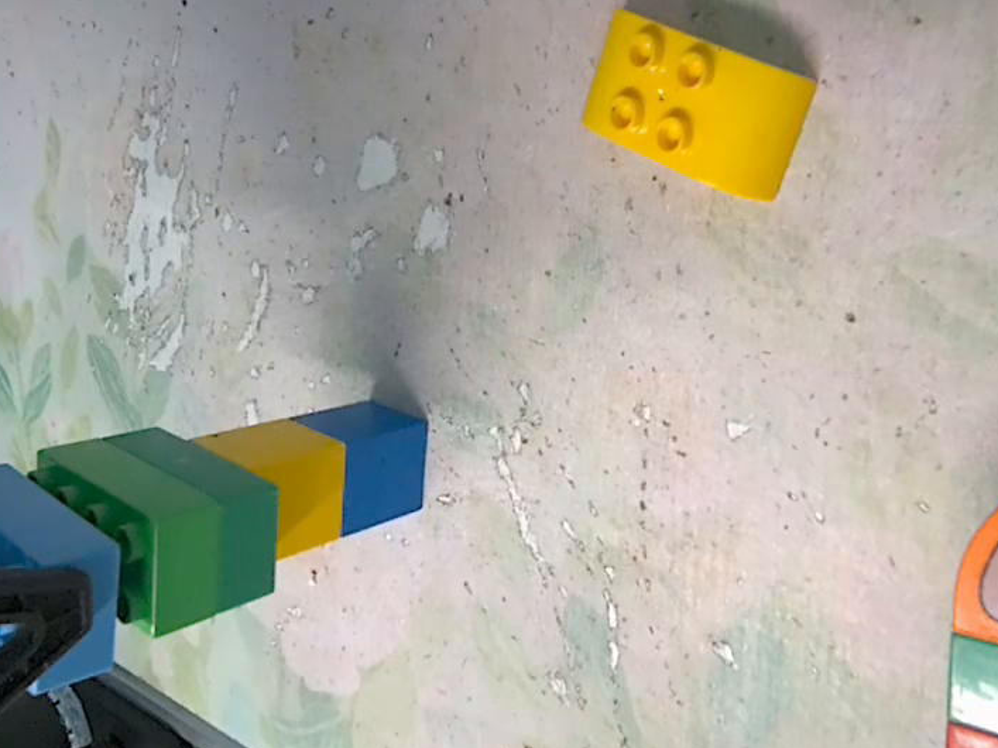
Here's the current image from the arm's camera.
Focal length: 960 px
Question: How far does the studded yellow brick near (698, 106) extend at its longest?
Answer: 5.6 centimetres

